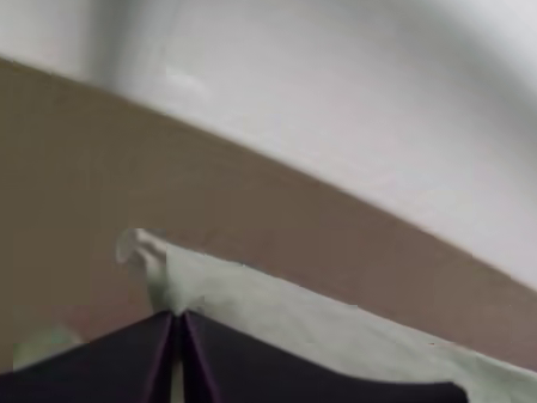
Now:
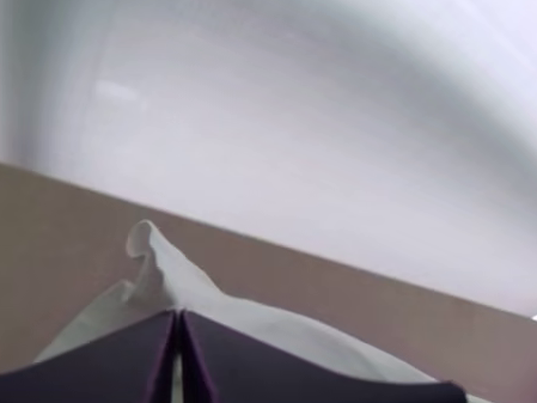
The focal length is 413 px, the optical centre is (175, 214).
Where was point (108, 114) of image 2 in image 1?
[183, 56]
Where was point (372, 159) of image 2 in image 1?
[415, 115]
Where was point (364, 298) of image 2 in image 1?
[403, 241]
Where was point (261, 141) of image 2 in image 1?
[316, 90]
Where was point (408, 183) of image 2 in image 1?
[448, 143]
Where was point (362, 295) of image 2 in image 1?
[402, 238]
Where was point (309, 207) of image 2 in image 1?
[358, 161]
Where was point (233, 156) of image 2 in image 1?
[291, 103]
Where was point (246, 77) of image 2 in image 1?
[304, 27]
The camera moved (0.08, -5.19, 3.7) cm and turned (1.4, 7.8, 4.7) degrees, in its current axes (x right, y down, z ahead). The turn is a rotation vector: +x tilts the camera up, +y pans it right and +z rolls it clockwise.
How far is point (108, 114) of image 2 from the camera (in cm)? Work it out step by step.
Same point in image 1: (183, 56)
Lens distortion: too large to triangulate
Depth ~ 31.0 cm
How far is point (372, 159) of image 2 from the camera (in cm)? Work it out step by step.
Same point in image 1: (415, 115)
Lens distortion: too large to triangulate
Depth ~ 31.4 cm
